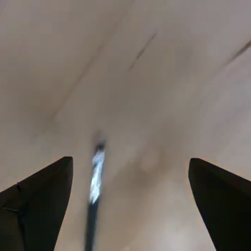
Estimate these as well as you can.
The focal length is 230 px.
Need the left-right offset of the thin dark paintbrush seen at 95,182 wrt the fingertips. Tell me briefly.
0.018 meters left, approximately.
how much further does the gripper need to advance to be level with the thin dark paintbrush seen at 95,182
Tell me briefly.
Around 0.017 meters to go.
